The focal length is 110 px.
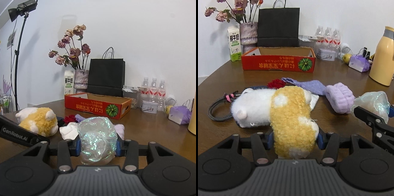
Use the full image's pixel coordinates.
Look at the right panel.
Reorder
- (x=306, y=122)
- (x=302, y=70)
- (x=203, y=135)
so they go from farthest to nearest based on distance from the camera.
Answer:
(x=302, y=70), (x=203, y=135), (x=306, y=122)

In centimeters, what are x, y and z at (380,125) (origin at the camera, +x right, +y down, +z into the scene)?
(10.3, 3.3, 10.6)

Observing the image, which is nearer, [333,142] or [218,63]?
[333,142]

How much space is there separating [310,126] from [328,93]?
18.7cm

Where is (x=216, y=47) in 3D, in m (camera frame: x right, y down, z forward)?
(-0.648, -0.413, 0.681)

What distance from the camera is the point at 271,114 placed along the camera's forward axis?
0.428 feet

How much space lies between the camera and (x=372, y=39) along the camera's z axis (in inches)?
27.28

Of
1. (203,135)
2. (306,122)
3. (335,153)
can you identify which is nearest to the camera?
(335,153)

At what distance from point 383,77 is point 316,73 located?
35.8 centimetres

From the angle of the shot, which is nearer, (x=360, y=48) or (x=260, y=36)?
(x=260, y=36)

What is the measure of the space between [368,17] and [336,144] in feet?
3.334

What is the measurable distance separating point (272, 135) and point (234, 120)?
163mm

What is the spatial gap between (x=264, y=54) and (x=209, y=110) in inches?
20.39

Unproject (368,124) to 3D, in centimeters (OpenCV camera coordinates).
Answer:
(9.8, 3.6, 12.5)

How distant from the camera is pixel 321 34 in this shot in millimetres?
682

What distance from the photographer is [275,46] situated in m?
0.635

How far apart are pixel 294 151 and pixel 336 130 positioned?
0.148m

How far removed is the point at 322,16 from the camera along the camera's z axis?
0.619 m

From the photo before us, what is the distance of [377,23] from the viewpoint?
60.4 cm

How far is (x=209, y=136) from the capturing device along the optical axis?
0.182 meters

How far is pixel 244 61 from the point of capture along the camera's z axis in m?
0.448

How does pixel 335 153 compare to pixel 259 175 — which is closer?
pixel 259 175

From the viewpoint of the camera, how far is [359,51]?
29.79 inches
